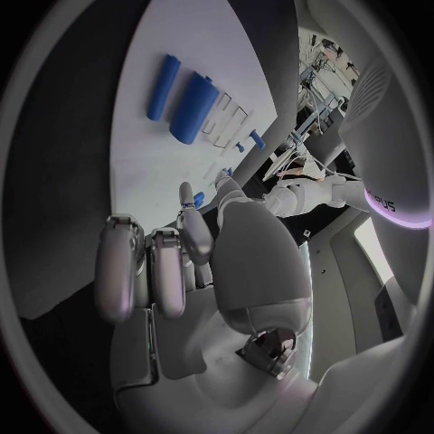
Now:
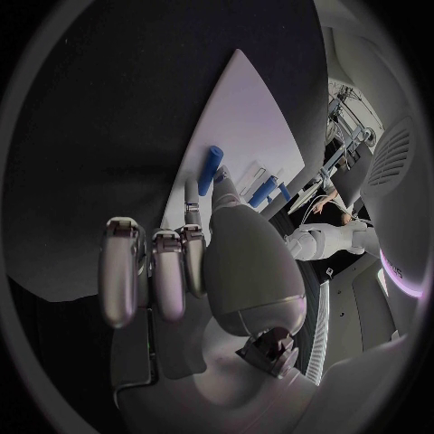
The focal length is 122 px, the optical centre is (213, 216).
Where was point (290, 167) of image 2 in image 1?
[262, 113]
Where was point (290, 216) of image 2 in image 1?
[265, 183]
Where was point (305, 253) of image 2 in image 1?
[285, 209]
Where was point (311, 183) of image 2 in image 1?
[284, 149]
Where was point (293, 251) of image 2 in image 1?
[273, 208]
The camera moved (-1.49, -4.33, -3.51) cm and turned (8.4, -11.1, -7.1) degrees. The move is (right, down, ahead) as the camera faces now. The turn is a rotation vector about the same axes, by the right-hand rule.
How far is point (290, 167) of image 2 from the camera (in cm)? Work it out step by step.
Same point in image 1: (262, 113)
Lens distortion: too large to triangulate
Depth: about 27.1 cm
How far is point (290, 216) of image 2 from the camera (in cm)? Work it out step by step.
Same point in image 1: (265, 183)
Lens distortion: too large to triangulate
Depth: about 226.2 cm
